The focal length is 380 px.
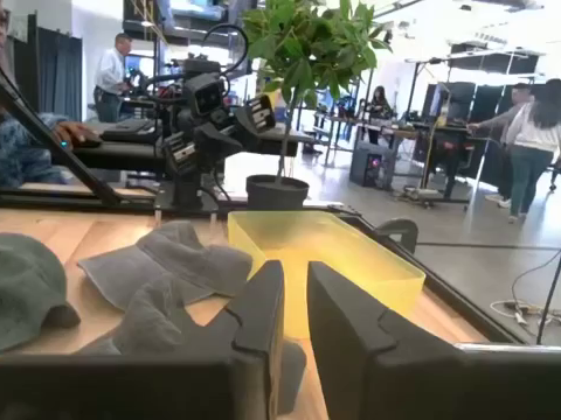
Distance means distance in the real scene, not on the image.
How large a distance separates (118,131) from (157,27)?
3830 millimetres

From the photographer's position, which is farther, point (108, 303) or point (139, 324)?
point (108, 303)

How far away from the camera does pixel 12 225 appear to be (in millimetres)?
595

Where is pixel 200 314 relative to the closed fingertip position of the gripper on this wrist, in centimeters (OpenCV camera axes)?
(-9.9, 10.3, 32.6)

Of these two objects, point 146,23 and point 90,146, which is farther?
point 146,23

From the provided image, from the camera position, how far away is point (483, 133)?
4.316 m

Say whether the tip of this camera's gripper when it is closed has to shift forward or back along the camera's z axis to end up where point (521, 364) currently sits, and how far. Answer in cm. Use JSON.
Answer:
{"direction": "back", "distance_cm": 7.3}

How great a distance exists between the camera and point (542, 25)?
15.112 feet

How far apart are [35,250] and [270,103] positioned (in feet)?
1.265

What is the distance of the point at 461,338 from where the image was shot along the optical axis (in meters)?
0.461

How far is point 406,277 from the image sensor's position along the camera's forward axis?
496 mm

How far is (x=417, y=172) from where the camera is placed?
16.290ft

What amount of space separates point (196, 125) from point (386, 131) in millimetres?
4479

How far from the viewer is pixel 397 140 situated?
15.806 feet

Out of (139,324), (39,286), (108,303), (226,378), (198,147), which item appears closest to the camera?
(226,378)

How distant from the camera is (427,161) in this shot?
4576mm

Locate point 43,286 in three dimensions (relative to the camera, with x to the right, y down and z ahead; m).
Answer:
(-0.238, 0.077, 0.367)

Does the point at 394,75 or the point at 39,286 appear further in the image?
the point at 394,75

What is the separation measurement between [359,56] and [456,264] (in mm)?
2791

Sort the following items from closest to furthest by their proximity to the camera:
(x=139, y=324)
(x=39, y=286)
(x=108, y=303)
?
(x=139, y=324), (x=39, y=286), (x=108, y=303)

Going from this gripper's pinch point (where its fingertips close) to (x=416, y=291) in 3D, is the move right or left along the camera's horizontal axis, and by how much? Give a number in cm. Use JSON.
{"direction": "right", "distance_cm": 15.5}

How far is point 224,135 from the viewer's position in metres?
0.546

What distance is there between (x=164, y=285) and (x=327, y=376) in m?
0.315

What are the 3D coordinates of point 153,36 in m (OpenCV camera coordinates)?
(-1.489, -2.038, 4.364)

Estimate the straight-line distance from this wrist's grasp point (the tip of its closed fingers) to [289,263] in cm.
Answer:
49.3

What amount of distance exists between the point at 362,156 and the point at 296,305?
467.4cm

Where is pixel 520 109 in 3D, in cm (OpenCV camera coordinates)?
(245.8, -103.5, 396.0)
